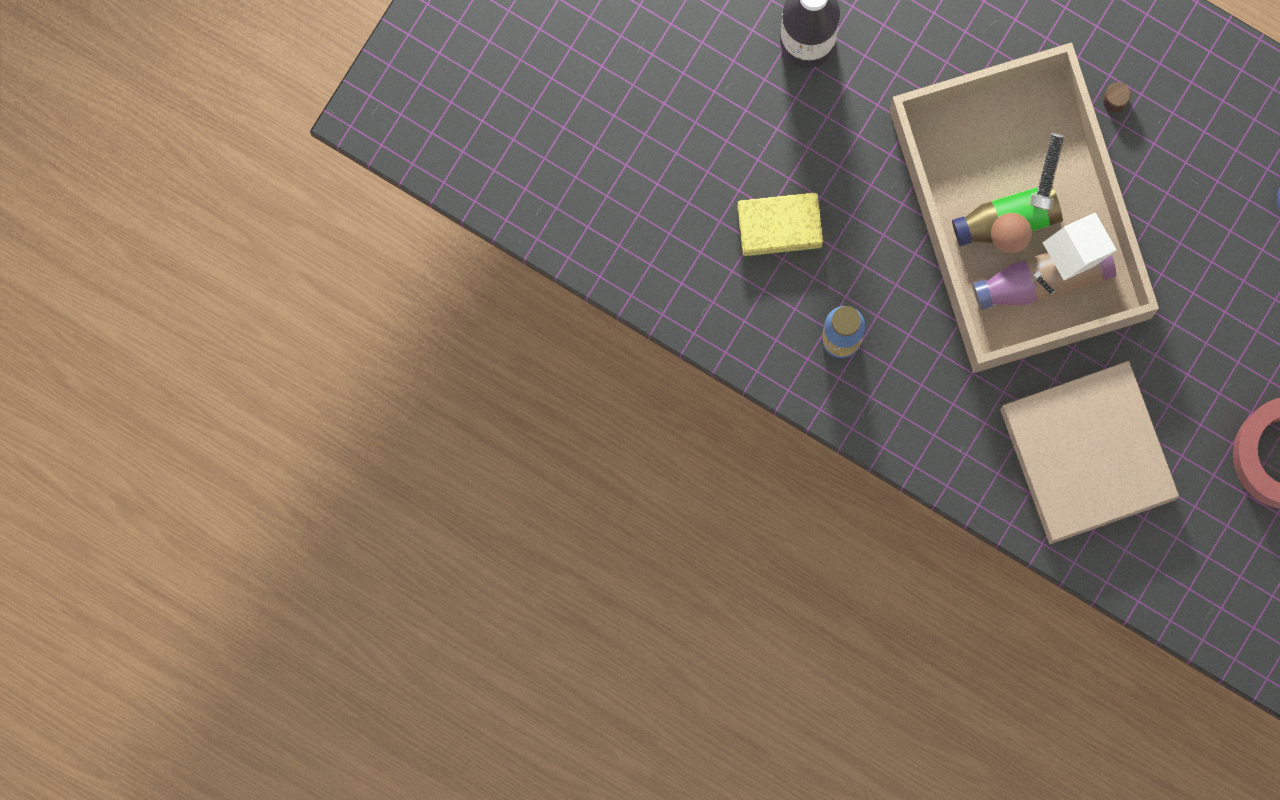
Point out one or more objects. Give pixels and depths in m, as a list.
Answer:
- box (1089, 452): 4.475 m
- bottle (843, 332): 4.400 m

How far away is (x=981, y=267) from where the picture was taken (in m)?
4.540

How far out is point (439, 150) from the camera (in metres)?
4.566

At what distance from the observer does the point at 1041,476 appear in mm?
4472

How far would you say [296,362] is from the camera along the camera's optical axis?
16.930ft

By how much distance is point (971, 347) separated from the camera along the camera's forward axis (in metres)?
4.472

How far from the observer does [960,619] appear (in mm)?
5111

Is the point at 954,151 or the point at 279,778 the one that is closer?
the point at 954,151

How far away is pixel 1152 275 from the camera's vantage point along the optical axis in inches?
178.75

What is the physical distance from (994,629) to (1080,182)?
2.489 feet

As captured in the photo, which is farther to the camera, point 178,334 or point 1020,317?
point 178,334

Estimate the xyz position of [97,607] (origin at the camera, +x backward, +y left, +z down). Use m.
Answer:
(-5.124, 0.658, 0.252)

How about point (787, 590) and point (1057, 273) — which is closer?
point (1057, 273)

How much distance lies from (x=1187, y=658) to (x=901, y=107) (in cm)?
66.0

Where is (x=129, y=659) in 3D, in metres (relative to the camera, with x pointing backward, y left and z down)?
(-5.116, 0.619, 0.314)

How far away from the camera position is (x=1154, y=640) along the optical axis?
14.734 ft

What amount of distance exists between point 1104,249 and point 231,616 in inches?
49.80

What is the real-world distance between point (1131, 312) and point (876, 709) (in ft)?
2.705
